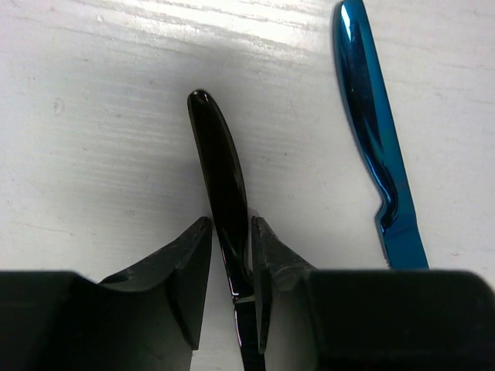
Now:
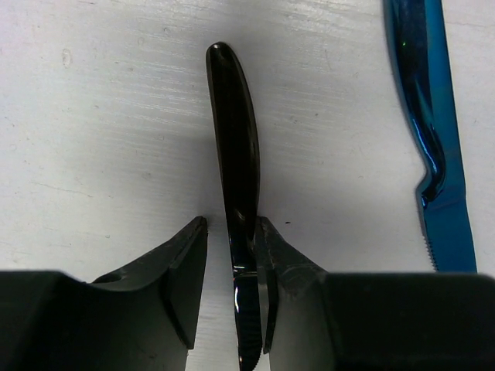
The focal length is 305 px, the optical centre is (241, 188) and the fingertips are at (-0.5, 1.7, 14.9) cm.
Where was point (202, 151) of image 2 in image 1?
[184, 188]
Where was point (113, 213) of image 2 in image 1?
[94, 251]
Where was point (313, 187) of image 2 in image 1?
[286, 218]
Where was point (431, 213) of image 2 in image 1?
[390, 238]
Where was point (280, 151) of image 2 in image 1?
[254, 187]
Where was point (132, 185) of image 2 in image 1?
[115, 222]
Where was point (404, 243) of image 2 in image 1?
[369, 265]
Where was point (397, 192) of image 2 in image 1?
[358, 220]
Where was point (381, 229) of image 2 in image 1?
[348, 254]
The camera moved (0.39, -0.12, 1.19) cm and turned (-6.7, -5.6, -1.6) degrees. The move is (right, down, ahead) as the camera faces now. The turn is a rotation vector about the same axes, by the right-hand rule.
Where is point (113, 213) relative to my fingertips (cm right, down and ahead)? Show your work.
In image 1: (94, 251)
Lens distortion: small
With the camera's turn undone = (94, 251) rotated by (6.7, 5.6, 1.6) degrees = (130, 209)
Shift in x = 130 - 113 = 17 px
Pixels from centre = 130 - 241 = -111 px
Depth = (focal length * move right - pixels from centre * move ahead) / shift = (305 * 0.39 - (-111) * 1.19) / 17 = (118.95 - (-132.09)) / 17 = 251.04 / 17 = 14.8 cm
Right of the camera = (x - centre x) * depth / focal length = (113 - 241) * 14.8 / 305 = -6.2 cm
Down from the camera = (y - centre y) * depth / focal length = (213 - 188) * 14.8 / 305 = 1.2 cm
From the fingertips = (right, down, depth) - fingertips = (-6.2, 1.2, 14.8) - (-0.5, 1.7, 14.9) = (-5.7, -0.5, -0.1) cm
Between the fingers? no
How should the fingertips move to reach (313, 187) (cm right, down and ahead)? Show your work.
In image 1: (286, 218)
Lens distortion: small
With the camera's turn undone = (286, 218) rotated by (6.7, 5.6, 1.6) degrees = (316, 184)
Shift in x = 316 - 313 = 3 px, too small to triangulate
Depth by eye: about 13.8 cm
Right of the camera = (x - centre x) * depth / focal length = (313 - 241) * 13.8 / 305 = 3.3 cm
Down from the camera = (y - centre y) * depth / focal length = (187 - 188) * 13.8 / 305 = 0.0 cm
From the fingertips = (right, down, depth) - fingertips = (3.3, 0.0, 13.8) - (-0.5, 1.7, 14.9) = (3.8, -1.7, -1.1) cm
Between the fingers? no
